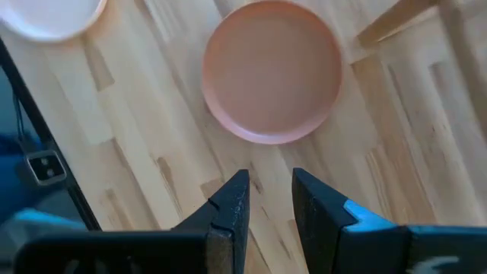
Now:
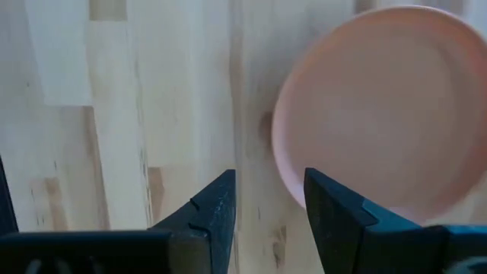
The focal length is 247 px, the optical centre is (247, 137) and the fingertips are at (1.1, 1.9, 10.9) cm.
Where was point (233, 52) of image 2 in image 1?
[173, 74]
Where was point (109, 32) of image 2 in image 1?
[110, 93]
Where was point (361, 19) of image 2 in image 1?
[227, 19]
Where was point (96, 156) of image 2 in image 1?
[127, 166]
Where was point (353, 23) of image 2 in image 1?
[224, 23]
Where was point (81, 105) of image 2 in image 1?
[109, 138]
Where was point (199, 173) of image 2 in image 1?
[185, 149]
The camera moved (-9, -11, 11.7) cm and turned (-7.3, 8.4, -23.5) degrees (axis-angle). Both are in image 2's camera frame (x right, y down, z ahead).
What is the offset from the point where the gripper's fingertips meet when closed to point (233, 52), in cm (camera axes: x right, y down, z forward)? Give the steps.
Match in image 1: (173, 74)
Lens distortion: small
With the camera's turn undone = (173, 74) rotated by (7.3, -8.4, 23.5) degrees = (170, 1)
Disparity in x = 170 - 233 = -63 px
Pixels from centre = 170 - 247 = -77 px
Depth = (focal length * move right - pixels from centre * move ahead) / disparity = (247 * (-9) - (-77) * 11.7) / (-63) = (-2223 - (-900.9)) / (-63) = -1322.1 / (-63) = 21.0 cm
Right of the camera = (x - centre x) * depth / focal length = (233 - 247) * 21.0 / 247 = -1.2 cm
Down from the camera = (y - centre y) * depth / focal length = (52 - 137) * 21.0 / 247 = -7.2 cm
Offset = (right, down, depth) - fingertips = (-1.2, -7.2, 21.0) - (1.1, 1.9, 10.9) = (-2.3, -9.1, 10.1) cm
Between the fingers? no
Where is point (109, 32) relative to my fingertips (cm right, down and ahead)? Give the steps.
Match in image 1: (110, 93)
Lens distortion: small
With the camera's turn undone = (110, 93) rotated by (7.3, -8.4, 23.5) degrees = (92, -13)
Disparity in y = -13 - 32 = -45 px
Pixels from centre = -13 - 137 = -150 px
Depth = (focal length * move down - pixels from centre * move ahead) / disparity = (247 * (-11) - (-150) * 11.7) / (-45) = (-2717 - (-1755)) / (-45) = -962 / (-45) = 21.4 cm
Right of the camera ~ -12.1 cm
Down from the camera ~ -9.2 cm
Offset = (right, down, depth) - fingertips = (-12.1, -9.2, 21.4) - (1.1, 1.9, 10.9) = (-13.2, -11.1, 10.5) cm
Between the fingers? no
